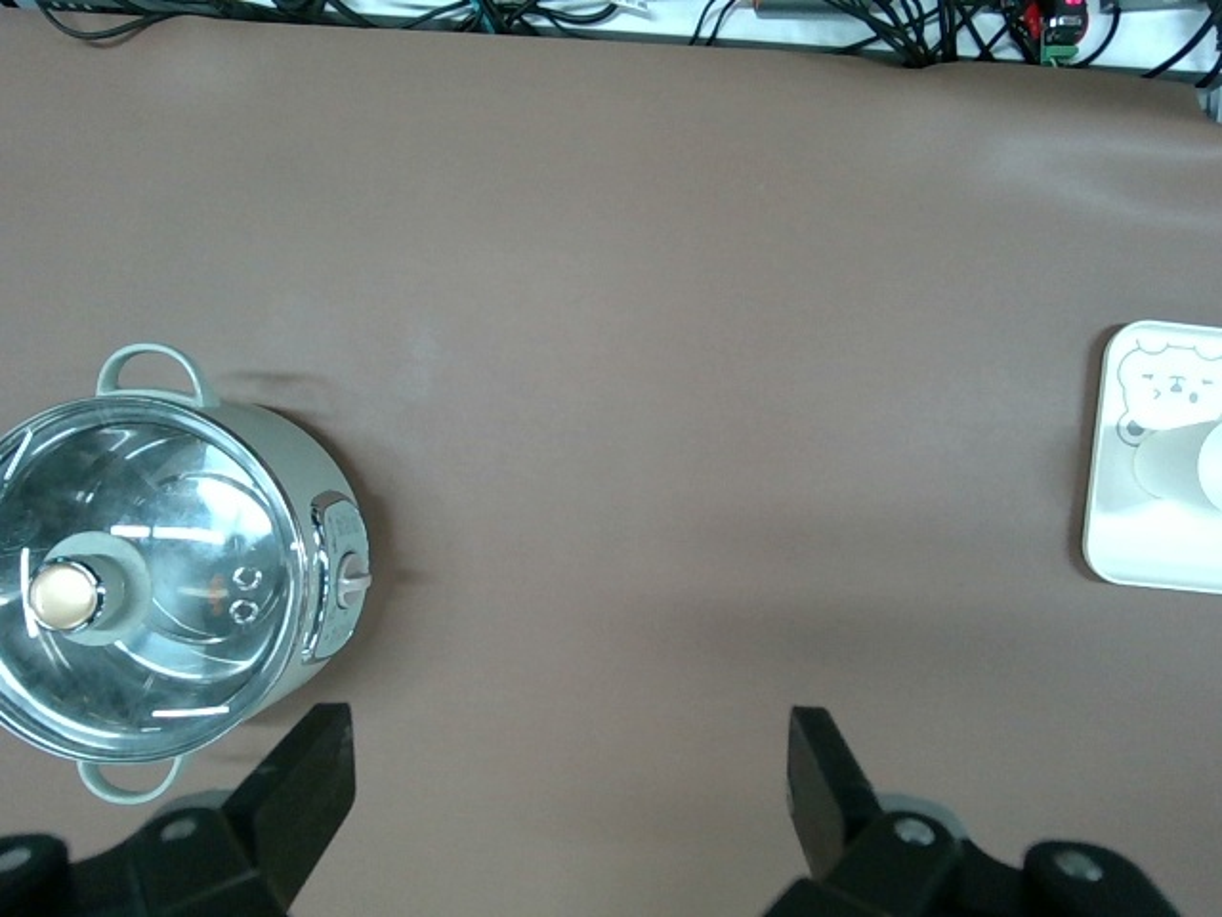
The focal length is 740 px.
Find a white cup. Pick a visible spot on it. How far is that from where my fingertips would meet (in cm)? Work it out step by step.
Where the fingertips would meet: pixel (570, 746), depth ≈ 16.4 cm
White cup: pixel (1177, 463), depth ≈ 56.9 cm
Forward = object depth − fingertip depth = 56.9 − 16.4 = 40.5 cm
Right of the fingertips ≈ 44.5 cm
Down from the fingertips ≈ -6.5 cm
Total distance = √(forward² + right² + down²) = √(40.5² + 44.5² + (-6.5)²) = 60.5 cm
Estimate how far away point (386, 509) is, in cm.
61.7
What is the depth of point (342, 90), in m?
0.612
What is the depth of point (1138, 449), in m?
0.620
